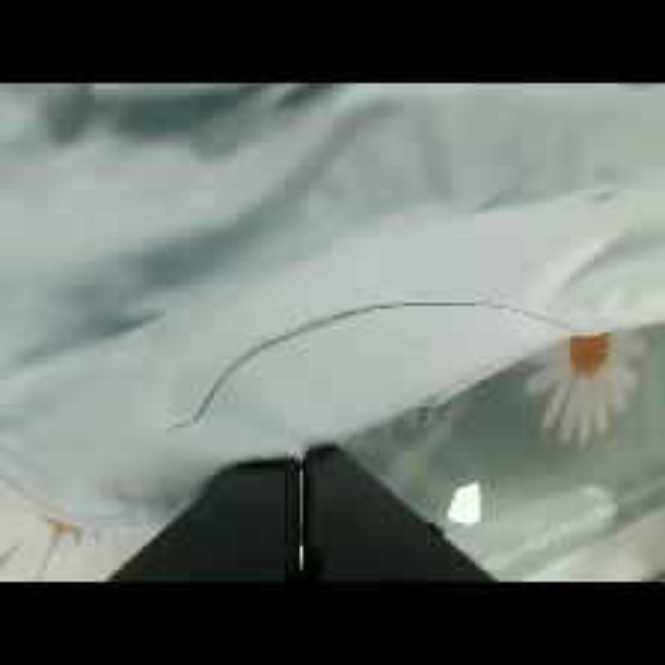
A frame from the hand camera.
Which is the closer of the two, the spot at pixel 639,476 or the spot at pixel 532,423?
the spot at pixel 532,423
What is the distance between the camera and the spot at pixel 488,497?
roughly 15.9 inches
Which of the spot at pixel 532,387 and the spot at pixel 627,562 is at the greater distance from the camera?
the spot at pixel 627,562
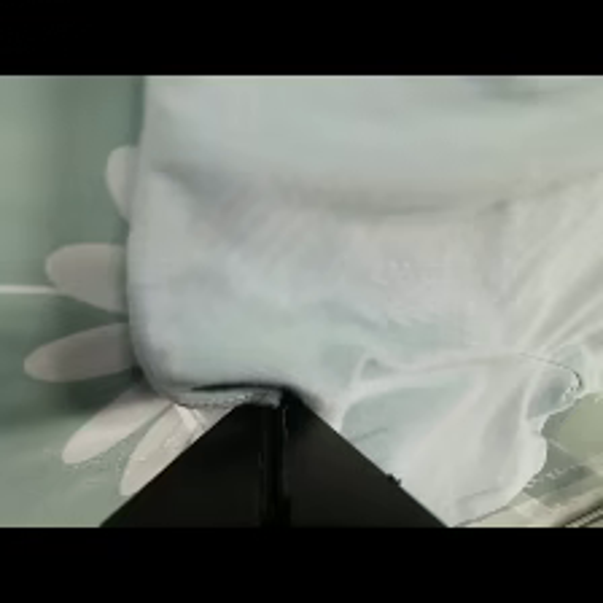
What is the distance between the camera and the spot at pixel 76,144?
roughly 4.1 inches
